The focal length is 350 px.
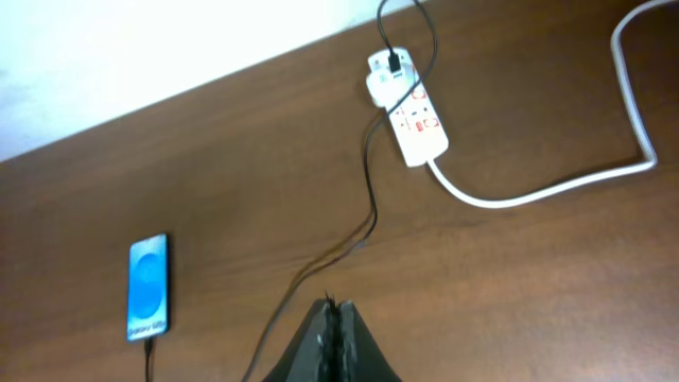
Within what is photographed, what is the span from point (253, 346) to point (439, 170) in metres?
0.36

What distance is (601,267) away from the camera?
40.1 cm

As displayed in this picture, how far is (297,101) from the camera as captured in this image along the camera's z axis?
0.62m

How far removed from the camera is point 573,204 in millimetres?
435

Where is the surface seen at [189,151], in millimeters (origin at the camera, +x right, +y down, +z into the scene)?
(-278, -73, 650)

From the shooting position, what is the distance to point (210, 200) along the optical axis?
0.59 meters

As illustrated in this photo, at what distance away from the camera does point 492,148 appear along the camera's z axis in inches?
19.37

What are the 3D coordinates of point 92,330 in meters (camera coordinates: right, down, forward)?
(-0.396, 0.229, 0.554)

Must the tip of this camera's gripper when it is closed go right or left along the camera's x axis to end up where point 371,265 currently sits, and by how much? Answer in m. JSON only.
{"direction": "right", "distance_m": 0.049}

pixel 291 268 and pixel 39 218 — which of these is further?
pixel 39 218

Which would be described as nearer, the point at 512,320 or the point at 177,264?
the point at 512,320

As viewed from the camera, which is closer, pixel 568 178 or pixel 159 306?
pixel 568 178

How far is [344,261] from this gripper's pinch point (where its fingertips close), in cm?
39.7

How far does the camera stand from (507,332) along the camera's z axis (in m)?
0.40

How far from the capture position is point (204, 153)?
63.7 centimetres

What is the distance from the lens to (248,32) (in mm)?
625

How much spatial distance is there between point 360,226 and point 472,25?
396 millimetres

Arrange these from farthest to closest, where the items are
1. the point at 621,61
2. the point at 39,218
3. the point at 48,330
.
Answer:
the point at 39,218 > the point at 48,330 > the point at 621,61

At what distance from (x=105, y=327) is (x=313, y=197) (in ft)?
1.30

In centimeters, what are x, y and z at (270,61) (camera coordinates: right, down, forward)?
(-13.2, -25.6, 68.4)

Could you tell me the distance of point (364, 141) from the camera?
55.4 cm

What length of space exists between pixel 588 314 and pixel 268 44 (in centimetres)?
64.9

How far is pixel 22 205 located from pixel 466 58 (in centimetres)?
92.4

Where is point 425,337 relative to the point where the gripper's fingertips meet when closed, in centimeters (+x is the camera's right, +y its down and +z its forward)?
(11.0, 14.7, 32.8)

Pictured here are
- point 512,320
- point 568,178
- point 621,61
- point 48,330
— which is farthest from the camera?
point 48,330

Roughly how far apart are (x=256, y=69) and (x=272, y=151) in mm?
201

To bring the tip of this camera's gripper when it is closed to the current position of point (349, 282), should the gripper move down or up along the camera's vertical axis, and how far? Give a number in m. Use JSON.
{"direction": "down", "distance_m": 0.093}
